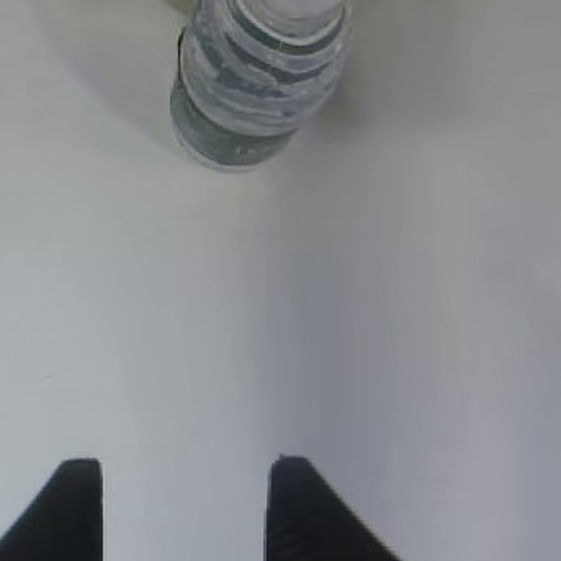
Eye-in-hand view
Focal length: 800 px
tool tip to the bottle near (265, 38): 18.1 centimetres
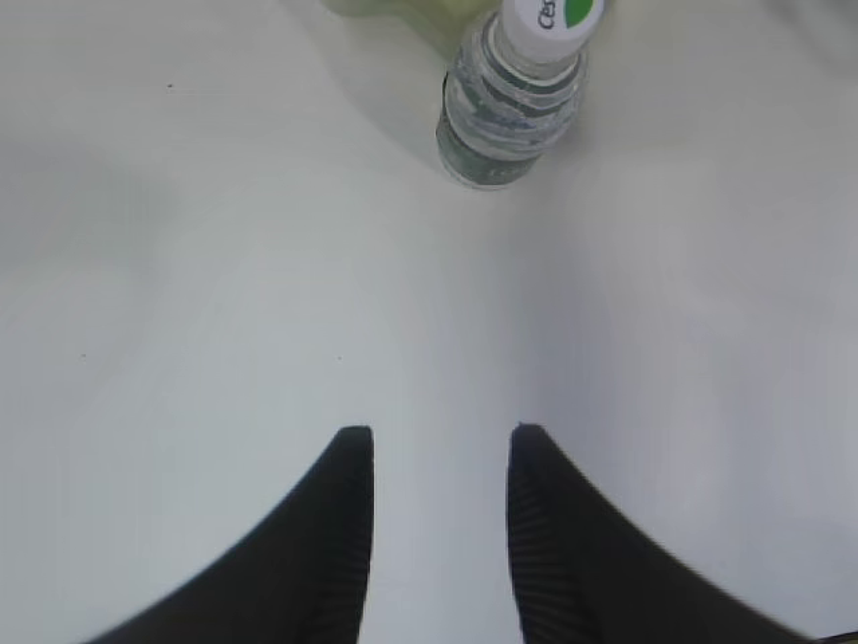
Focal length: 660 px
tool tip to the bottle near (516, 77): 18.0 centimetres
